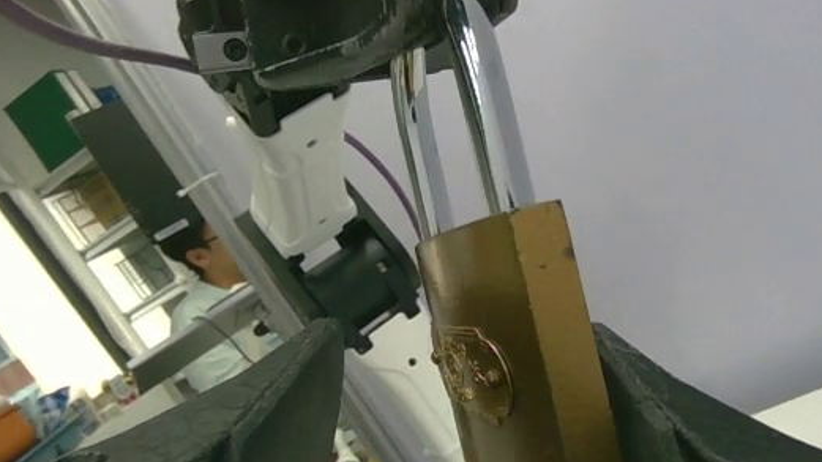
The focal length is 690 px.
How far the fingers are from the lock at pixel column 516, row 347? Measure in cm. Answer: Close to 4.4 centimetres.
